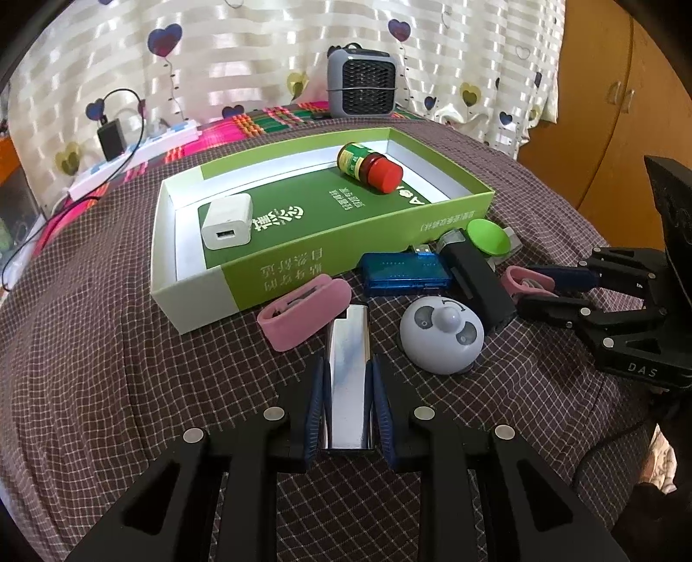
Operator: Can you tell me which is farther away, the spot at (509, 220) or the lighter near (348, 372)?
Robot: spot at (509, 220)
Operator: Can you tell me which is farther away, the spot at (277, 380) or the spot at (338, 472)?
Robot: spot at (277, 380)
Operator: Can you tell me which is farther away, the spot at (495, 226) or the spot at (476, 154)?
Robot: spot at (476, 154)
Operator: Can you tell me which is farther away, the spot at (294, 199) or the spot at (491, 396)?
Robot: spot at (294, 199)
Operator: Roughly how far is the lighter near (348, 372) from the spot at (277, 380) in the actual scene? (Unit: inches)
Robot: 1.4
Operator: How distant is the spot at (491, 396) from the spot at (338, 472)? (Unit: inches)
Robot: 3.3
